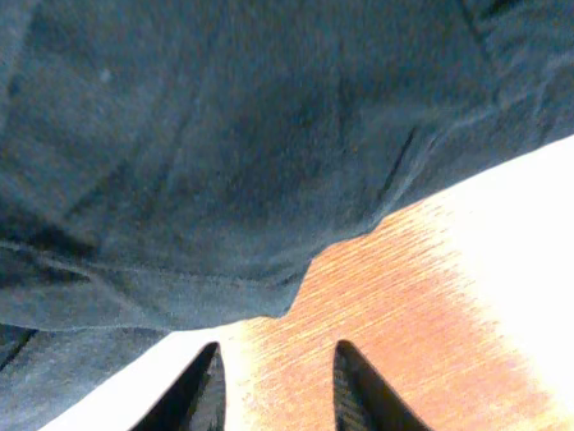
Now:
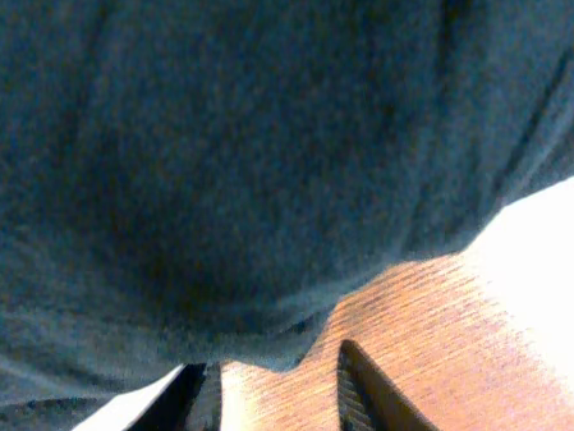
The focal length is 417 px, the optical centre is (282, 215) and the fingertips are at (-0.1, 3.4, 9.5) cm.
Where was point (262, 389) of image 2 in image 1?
[264, 334]
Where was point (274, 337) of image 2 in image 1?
[269, 287]
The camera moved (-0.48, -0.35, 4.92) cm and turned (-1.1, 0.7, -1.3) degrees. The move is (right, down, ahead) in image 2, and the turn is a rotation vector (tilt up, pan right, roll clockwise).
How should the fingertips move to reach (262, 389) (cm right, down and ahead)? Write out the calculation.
Same point in image 1: (264, 334)
Lens distortion: small
Corrected for the turn = (264, 334) rotated by (1.1, -0.7, 1.3) degrees = (256, 325)
Disparity in y = 325 - 389 = -64 px
Pixels from centre = 325 - 215 = 110 px
Depth = (focal length * move down - pixels from centre * move ahead) / disparity = (417 * (-0.35) - 110 * 4.92) / (-64) = (-145.95 - 541.2) / (-64) = -687.15 / (-64) = 10.7 cm
Right of the camera = (x - centre x) * depth / focal length = (262 - 282) * 10.7 / 417 = -0.5 cm
Down from the camera = (y - centre y) * depth / focal length = (389 - 215) * 10.7 / 417 = 4.5 cm
Offset = (right, down, depth) - fingertips = (-0.5, 4.5, 10.7) - (-0.1, 3.4, 9.5) = (-0.4, 1.1, 1.2) cm
Would closing now pinch that exact spot? maybe
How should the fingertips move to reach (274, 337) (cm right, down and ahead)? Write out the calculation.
Same point in image 1: (269, 287)
Lens distortion: small
Corrected for the turn = (269, 287) rotated by (1.1, -0.7, 1.3) degrees = (262, 278)
Disparity in y = 278 - 337 = -59 px
Pixels from centre = 278 - 215 = 63 px
Depth = (focal length * move down - pixels from centre * move ahead) / disparity = (417 * (-0.35) - 63 * 4.92) / (-59) = (-145.95 - 309.96) / (-59) = -455.91 / (-59) = 7.7 cm
Right of the camera = (x - centre x) * depth / focal length = (274 - 282) * 7.7 / 417 = -0.1 cm
Down from the camera = (y - centre y) * depth / focal length = (337 - 215) * 7.7 / 417 = 2.3 cm
Offset = (right, down, depth) - fingertips = (-0.1, 2.3, 7.7) - (-0.1, 3.4, 9.5) = (0.0, -1.1, -1.8) cm
Would closing now pinch that exact spot? maybe
